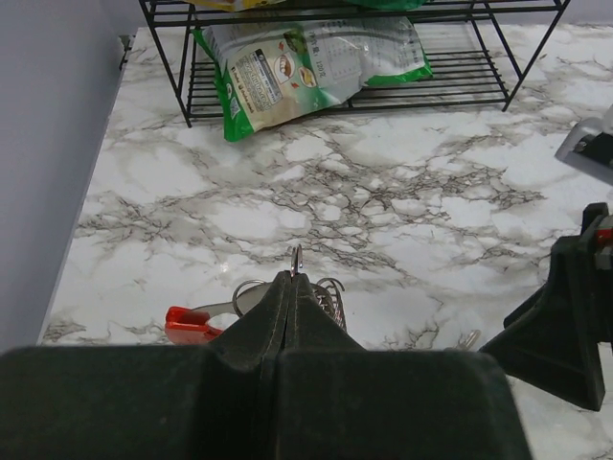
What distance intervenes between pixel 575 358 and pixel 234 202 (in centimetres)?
34.8

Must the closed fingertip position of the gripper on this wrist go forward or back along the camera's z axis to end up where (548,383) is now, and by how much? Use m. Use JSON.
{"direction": "forward", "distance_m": 0.091}

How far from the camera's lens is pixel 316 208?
0.436 meters

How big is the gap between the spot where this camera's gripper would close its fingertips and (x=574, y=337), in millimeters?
180

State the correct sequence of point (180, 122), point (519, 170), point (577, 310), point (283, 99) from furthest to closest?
point (180, 122) > point (519, 170) > point (283, 99) > point (577, 310)

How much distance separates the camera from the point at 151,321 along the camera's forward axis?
37.7cm

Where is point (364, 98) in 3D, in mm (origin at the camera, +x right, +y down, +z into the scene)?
(75, -184, 505)

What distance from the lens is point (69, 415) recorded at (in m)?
0.030

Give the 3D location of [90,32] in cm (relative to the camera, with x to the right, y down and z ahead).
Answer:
(-30.6, -28.3, 51.9)

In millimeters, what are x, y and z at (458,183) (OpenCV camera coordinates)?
(180, -62, 451)

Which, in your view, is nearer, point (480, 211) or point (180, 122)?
point (480, 211)

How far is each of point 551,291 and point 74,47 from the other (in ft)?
1.931

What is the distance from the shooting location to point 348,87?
17.92 inches

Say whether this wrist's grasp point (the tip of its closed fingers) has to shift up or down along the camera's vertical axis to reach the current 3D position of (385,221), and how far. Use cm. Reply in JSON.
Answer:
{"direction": "up", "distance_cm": 3.3}

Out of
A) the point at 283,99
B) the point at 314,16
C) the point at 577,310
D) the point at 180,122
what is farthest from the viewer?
the point at 180,122

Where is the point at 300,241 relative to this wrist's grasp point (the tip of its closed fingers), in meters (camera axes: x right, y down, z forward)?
(-0.003, -0.011, 0.268)

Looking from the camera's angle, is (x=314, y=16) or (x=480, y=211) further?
(x=480, y=211)

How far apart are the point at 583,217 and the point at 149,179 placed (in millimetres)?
436

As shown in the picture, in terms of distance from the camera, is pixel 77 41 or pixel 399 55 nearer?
pixel 399 55

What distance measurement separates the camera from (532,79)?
53.3 cm

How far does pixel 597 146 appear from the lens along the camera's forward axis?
0.672ft

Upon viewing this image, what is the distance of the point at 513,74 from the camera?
538mm

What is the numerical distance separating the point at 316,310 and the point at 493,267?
0.359 metres

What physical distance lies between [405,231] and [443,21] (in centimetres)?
39.1

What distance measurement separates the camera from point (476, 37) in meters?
0.574

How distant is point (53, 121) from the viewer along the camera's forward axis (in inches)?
17.30

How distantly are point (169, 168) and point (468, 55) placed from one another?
0.462 m
